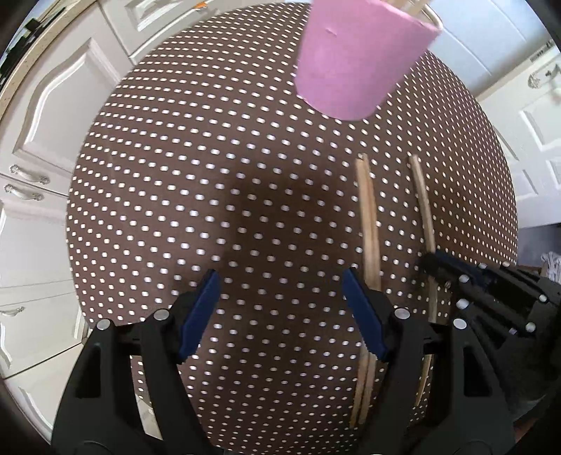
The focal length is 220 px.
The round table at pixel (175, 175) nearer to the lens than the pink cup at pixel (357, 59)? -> No.
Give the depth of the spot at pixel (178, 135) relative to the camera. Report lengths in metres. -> 0.145
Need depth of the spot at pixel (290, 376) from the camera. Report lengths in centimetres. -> 13.1
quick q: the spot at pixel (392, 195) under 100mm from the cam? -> No.
